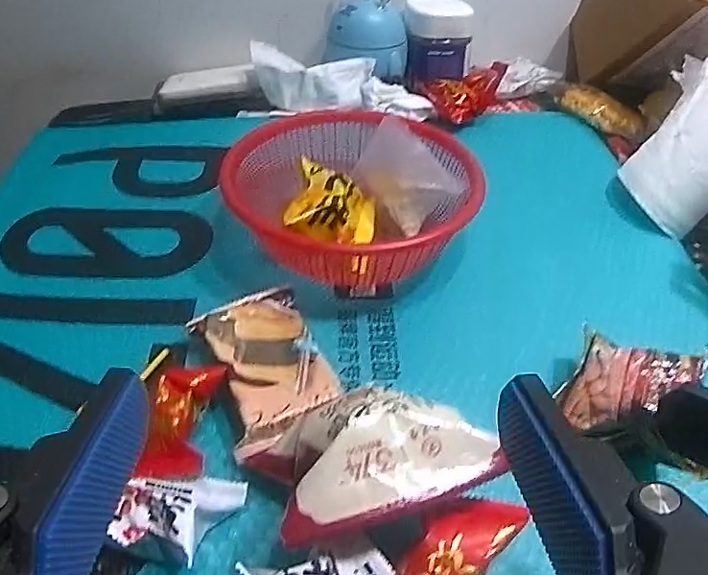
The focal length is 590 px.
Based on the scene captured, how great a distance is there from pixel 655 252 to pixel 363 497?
1.012 feet

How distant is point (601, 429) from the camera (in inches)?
10.79

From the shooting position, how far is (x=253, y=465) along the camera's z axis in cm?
27.1

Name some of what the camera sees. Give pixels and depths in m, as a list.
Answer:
- teal table [561,200]: 0.456 m
- yellow packet [331,209]: 0.387 m
- white-and-red triangular packet [389,464]: 0.224 m

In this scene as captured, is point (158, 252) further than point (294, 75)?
No

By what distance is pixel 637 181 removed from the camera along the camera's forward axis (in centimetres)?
42.2

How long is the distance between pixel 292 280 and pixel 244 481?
0.151 m

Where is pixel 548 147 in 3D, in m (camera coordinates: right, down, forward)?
(0.184, -0.128, 0.522)

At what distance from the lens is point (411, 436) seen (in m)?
0.230

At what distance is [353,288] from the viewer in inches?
15.31

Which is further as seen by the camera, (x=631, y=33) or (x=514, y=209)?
(x=631, y=33)

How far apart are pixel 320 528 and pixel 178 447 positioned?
93mm

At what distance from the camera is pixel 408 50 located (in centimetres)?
57.9

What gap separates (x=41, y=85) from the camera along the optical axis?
1.985 feet

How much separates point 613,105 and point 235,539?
0.519 meters

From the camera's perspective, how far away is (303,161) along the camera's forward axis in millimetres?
414

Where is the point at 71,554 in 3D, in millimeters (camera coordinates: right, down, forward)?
(-40, 40, 73)

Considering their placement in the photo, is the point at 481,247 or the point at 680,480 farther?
the point at 481,247
